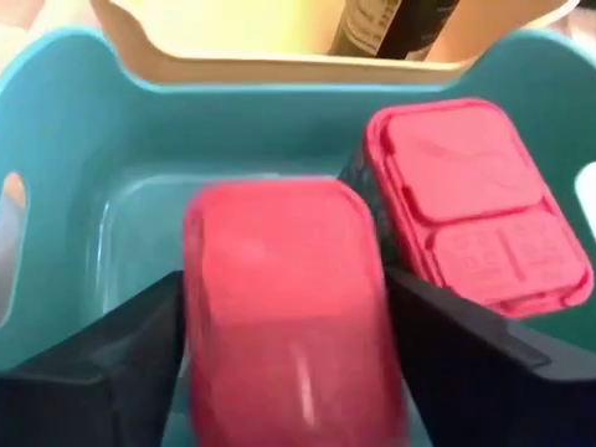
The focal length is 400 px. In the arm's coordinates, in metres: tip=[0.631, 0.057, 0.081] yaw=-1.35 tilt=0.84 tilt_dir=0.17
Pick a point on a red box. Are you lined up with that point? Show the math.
Red box: at (287, 298)
Going straight down, the gripper lands at: (280, 289)
Gap right in the image: about -0.002 m
Gap up in the image: about -0.009 m
Image right, in the arm's axes = (cos(yaw), sin(yaw)) = (cos(-1.35), sin(-1.35)) = (0.219, -0.976)
Image up, in the arm's axes = (-sin(yaw), cos(yaw)) = (0.976, 0.219)
Move = gap right * image right + gap up * image up = -0.002 * (0.219, -0.976) + (-0.009) * (0.976, 0.219) = (-0.009, 0.000) m
Target = tip + move = (0.631, 0.057) + (-0.009, 0.000) = (0.622, 0.057) m
Distance to move = sqrt((-0.009)^2 + 0.000^2) = 0.009 m
Lined up (within 0.02 m)? 0.009 < 0.02, so yes
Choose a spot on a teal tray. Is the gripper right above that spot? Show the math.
Teal tray: at (44, 112)
Going straight down, the gripper lands at: (280, 289)
Gap right in the image: about -0.077 m
Gap up in the image: about 0.059 m
Image right, in the arm's axes = (cos(yaw), sin(yaw)) = (cos(-1.35), sin(-1.35)) = (0.219, -0.976)
Image up, in the arm's axes = (-sin(yaw), cos(yaw)) = (0.976, 0.219)
Move = gap right * image right + gap up * image up = -0.077 * (0.219, -0.976) + 0.059 * (0.976, 0.219) = (0.041, 0.088) m
Target = tip + move = (0.631, 0.057) + (0.041, 0.088) = (0.672, 0.145) m
Distance to move = sqrt(0.041^2 + 0.088^2) = 0.097 m
Lined up (within 0.02 m)? 0.097 >= 0.02, so no
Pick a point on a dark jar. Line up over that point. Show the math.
Dark jar: at (390, 30)
Going straight down, the gripper lands at: (280, 289)
Gap right in the image: about 0.055 m
Gap up in the image: about 0.124 m
Image right, in the arm's axes = (cos(yaw), sin(yaw)) = (cos(-1.35), sin(-1.35)) = (0.219, -0.976)
Image up, in the arm's axes = (-sin(yaw), cos(yaw)) = (0.976, 0.219)
Move = gap right * image right + gap up * image up = 0.055 * (0.219, -0.976) + 0.124 * (0.976, 0.219) = (0.133, -0.027) m
Target = tip + move = (0.631, 0.057) + (0.133, -0.027) = (0.764, 0.030) m
Distance to move = sqrt(0.133^2 + (-0.027)^2) = 0.136 m
Lined up before the move (within 0.02 m)? 0.136 >= 0.02, so no
